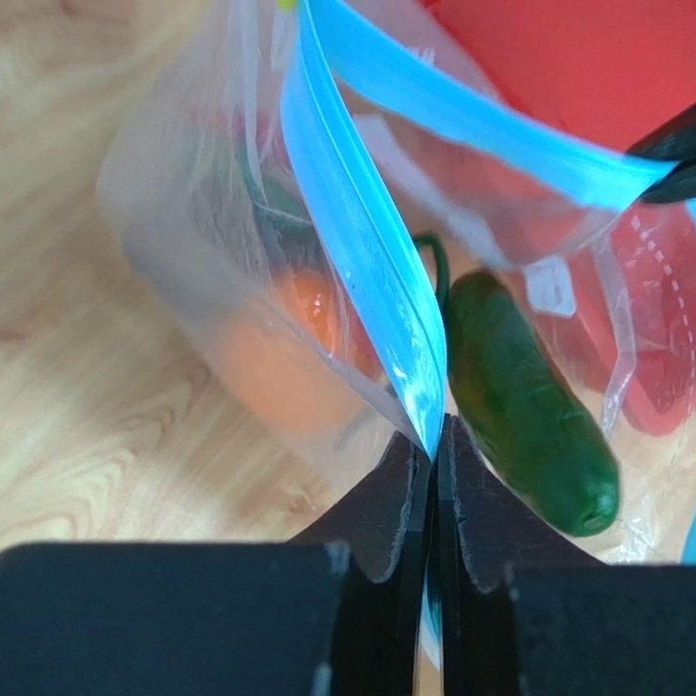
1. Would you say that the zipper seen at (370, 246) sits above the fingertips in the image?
yep
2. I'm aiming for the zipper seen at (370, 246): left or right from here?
left
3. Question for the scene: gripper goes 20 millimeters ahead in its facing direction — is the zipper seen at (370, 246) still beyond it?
nope
